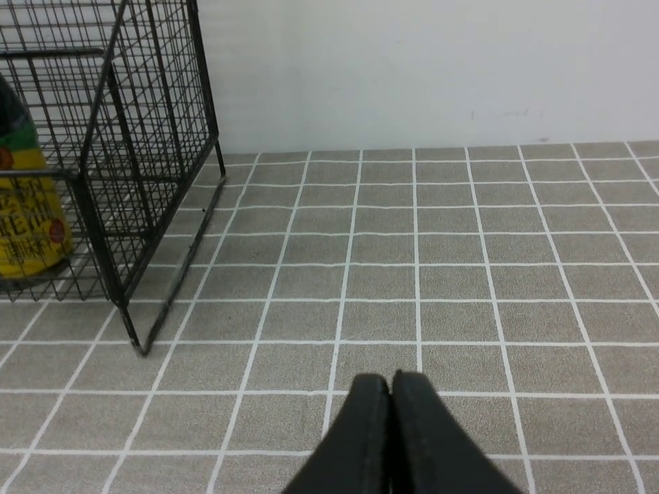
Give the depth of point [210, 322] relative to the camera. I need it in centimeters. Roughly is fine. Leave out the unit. 39
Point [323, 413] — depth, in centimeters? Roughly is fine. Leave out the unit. 32
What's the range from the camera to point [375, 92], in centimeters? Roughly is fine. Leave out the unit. 56
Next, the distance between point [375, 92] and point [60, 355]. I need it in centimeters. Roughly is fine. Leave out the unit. 34
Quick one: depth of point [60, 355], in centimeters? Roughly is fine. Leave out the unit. 38
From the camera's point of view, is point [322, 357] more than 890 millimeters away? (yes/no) no
